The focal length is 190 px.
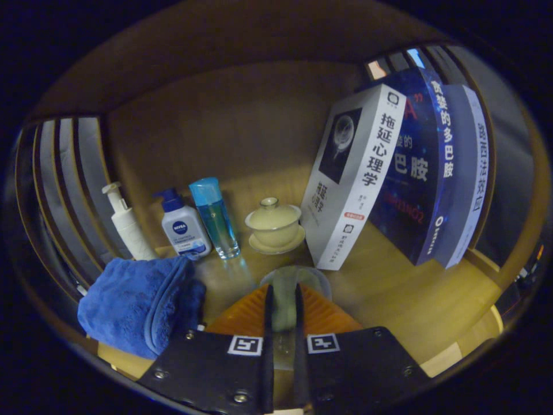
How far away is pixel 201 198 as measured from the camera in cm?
22.7

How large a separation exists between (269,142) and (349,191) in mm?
184

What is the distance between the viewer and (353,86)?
0.875ft

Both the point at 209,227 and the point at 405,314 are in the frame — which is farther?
the point at 209,227

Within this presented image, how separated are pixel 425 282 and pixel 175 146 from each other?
16.88 inches

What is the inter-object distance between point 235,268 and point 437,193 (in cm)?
27.3

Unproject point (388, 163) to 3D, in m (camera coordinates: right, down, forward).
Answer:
(0.107, -0.050, 0.155)

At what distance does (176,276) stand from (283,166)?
250 millimetres

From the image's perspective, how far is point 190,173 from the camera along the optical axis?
0.976ft

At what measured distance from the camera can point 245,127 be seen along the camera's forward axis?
28.2 cm

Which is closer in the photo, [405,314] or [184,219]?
[405,314]

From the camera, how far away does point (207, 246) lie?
28.7 centimetres

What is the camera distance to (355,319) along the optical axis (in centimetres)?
14.0

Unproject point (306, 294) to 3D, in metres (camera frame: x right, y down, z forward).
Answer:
(0.021, 0.072, 0.122)

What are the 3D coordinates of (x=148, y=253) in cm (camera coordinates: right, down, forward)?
(-21.8, 8.7, 25.8)

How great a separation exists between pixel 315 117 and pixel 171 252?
15.41 inches

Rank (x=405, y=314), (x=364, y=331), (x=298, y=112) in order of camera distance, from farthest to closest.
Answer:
(x=298, y=112) > (x=405, y=314) > (x=364, y=331)

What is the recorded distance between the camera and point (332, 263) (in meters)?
0.208

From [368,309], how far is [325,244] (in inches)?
3.80

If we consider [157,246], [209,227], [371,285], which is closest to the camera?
[371,285]

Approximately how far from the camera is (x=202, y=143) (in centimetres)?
28.1

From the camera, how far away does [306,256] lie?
25.3 centimetres
